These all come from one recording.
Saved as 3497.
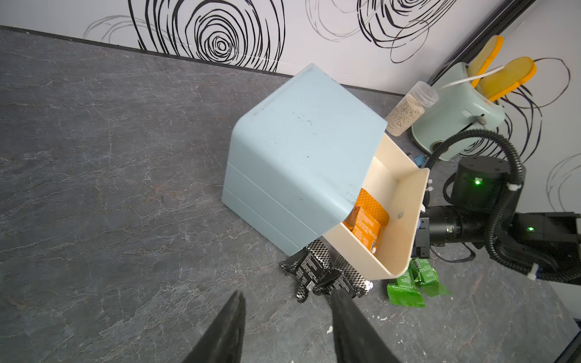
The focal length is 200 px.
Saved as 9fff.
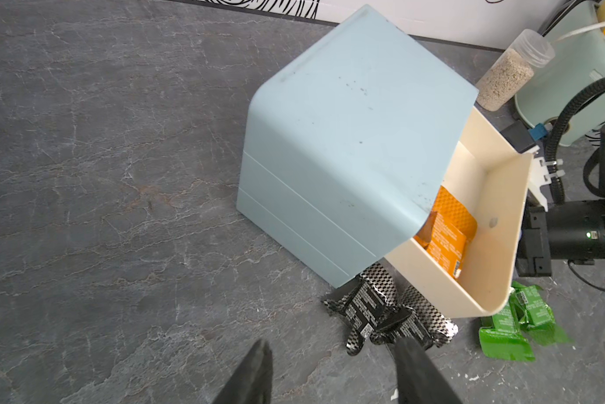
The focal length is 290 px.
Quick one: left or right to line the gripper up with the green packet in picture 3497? Right
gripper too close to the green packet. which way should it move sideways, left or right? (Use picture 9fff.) Left
